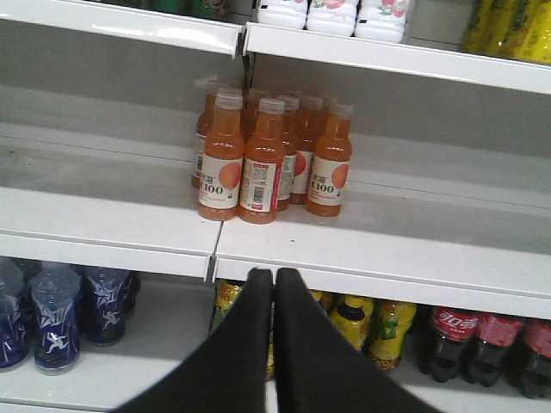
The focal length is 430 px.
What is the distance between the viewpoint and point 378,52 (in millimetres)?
476

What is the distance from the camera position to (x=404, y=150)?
88.3cm

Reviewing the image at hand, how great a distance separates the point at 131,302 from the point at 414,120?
0.679 metres

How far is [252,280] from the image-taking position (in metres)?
0.108

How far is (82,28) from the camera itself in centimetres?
46.4

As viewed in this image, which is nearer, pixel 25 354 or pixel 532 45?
pixel 532 45

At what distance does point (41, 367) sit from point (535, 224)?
3.148ft

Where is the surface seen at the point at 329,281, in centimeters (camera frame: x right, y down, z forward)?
(7.7, 12.3, 59.1)

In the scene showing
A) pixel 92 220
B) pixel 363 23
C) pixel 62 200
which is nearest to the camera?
pixel 363 23

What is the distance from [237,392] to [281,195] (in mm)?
675

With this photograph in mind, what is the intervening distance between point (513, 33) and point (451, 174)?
33.1cm

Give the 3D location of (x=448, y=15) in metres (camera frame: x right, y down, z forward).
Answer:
(0.319, -0.325, 0.783)

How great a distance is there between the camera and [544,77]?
1.593 feet

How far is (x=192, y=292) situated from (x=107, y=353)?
9.42 inches

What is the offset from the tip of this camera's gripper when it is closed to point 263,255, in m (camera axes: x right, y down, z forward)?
(-0.015, 0.058, 0.482)

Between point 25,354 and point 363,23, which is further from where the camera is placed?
point 25,354

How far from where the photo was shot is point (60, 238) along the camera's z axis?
56.8cm

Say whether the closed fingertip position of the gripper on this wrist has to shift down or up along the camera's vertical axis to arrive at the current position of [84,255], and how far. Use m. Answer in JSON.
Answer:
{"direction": "down", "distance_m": 0.052}

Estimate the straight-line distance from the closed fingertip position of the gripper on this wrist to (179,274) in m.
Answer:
0.483

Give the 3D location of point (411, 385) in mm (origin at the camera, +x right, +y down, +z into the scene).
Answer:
(259, 364, 811)

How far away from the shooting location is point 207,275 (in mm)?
581

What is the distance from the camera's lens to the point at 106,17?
464 millimetres

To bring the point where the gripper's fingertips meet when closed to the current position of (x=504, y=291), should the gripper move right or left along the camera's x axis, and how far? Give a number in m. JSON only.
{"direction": "right", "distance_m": 0.328}

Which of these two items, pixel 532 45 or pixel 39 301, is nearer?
pixel 532 45

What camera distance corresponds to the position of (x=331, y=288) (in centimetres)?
59.4

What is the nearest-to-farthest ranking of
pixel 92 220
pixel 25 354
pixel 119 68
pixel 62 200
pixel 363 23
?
pixel 363 23, pixel 92 220, pixel 62 200, pixel 25 354, pixel 119 68

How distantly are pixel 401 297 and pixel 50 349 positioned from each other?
565 mm
